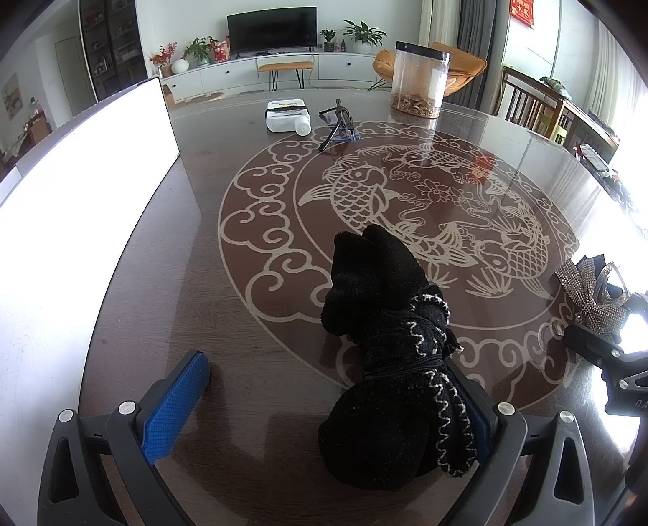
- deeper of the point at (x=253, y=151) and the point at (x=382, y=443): The point at (x=253, y=151)
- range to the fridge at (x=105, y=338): No fridge in view
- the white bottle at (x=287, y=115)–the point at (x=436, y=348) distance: 28.5cm
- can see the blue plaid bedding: Nope
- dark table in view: Yep
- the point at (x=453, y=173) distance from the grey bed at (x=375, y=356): Grey bed not visible
